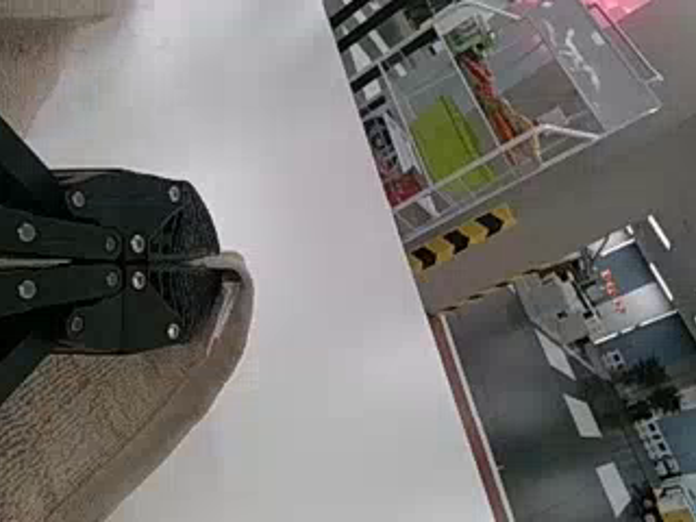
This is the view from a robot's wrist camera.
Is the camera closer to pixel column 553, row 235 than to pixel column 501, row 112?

No.

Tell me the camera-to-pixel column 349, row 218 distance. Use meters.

0.51 meters.

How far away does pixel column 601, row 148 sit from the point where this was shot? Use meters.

2.06 meters.

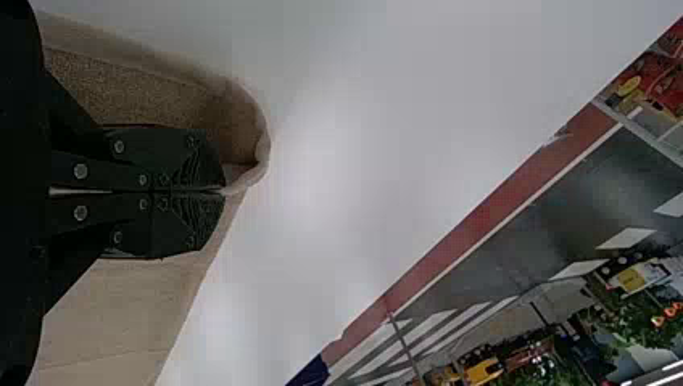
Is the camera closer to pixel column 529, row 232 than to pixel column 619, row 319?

Yes.

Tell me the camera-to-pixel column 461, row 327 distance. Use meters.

6.04 meters.

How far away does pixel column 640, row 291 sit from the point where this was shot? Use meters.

7.23 meters.

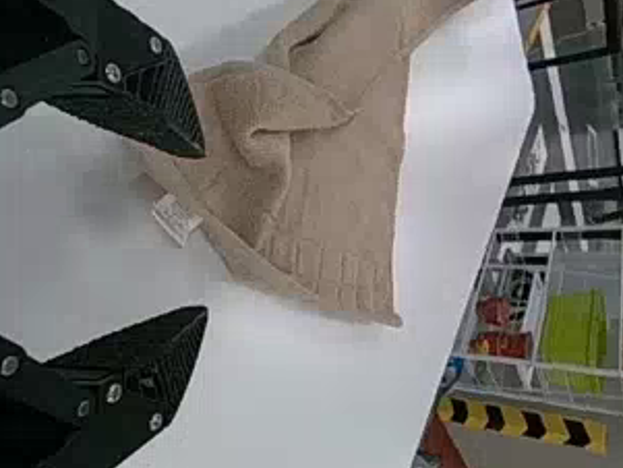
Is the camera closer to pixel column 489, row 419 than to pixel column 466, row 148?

No.

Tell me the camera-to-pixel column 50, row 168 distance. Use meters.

0.24 meters.

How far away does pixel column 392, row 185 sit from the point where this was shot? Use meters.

0.49 meters.

